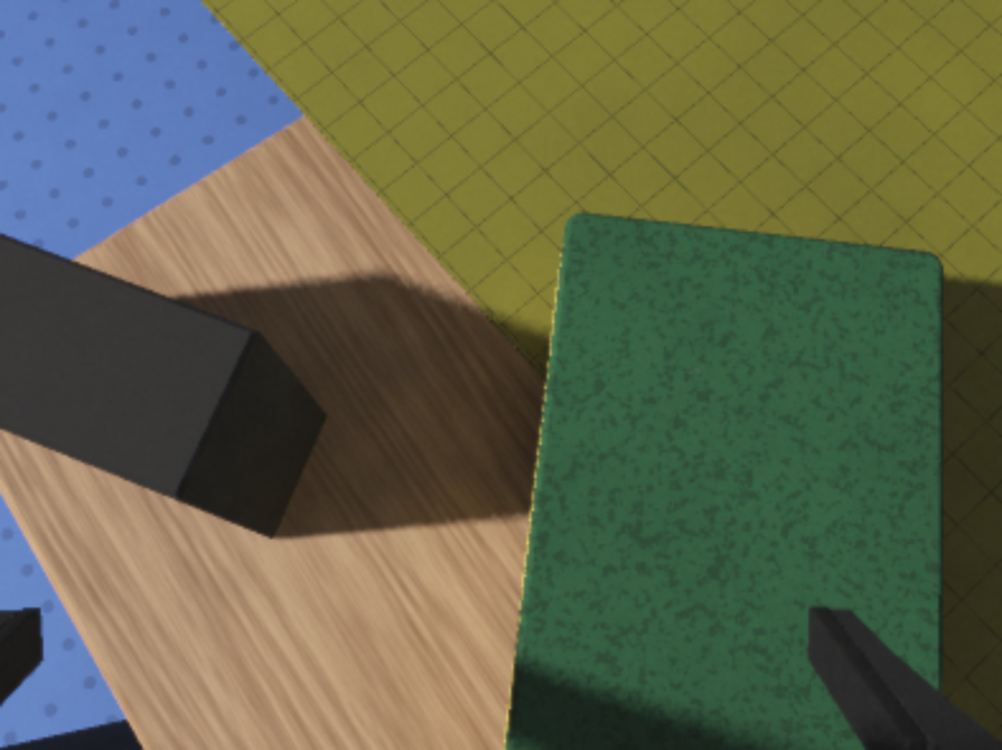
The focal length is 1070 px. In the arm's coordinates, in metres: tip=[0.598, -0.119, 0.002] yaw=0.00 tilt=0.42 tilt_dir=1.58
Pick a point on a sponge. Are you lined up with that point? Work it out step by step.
Sponge: pixel (715, 542)
Where the gripper would land: (450, 633)
Error right in the image: about 0.044 m
Error up in the image: about 0.013 m
Image right, in the arm's axes = (cos(yaw), sin(yaw)) = (cos(0.00), sin(0.00)) = (1.000, 0.000)
Image up, in the arm's axes = (-sin(yaw), cos(yaw)) = (0.000, 1.000)
Move = error right * image right + error up * image up = 0.044 * (1.000, 0.000) + 0.013 * (0.000, 1.000) = (0.044, 0.013) m
Target = tip + move = (0.598, -0.119) + (0.044, 0.013) = (0.642, -0.106) m
Distance to move = sqrt(0.044^2 + 0.013^2) = 0.046 m
Lined up (within 0.02 m)? 0.046 >= 0.02, so no
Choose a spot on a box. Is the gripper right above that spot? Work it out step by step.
Box: pixel (72, 362)
Where the gripper would land: (450, 633)
Error right in the image: about -0.051 m
Error up in the image: about 0.037 m
Image right, in the arm's axes = (cos(yaw), sin(yaw)) = (cos(0.00), sin(0.00)) = (1.000, 0.000)
Image up, in the arm's axes = (-sin(yaw), cos(yaw)) = (0.000, 1.000)
Move = error right * image right + error up * image up = -0.051 * (1.000, 0.000) + 0.037 * (0.000, 1.000) = (-0.051, 0.037) m
Target = tip + move = (0.598, -0.119) + (-0.051, 0.037) = (0.547, -0.082) m
Distance to move = sqrt((-0.051)^2 + 0.037^2) = 0.063 m
Lined up (within 0.02 m)? 0.063 >= 0.02, so no
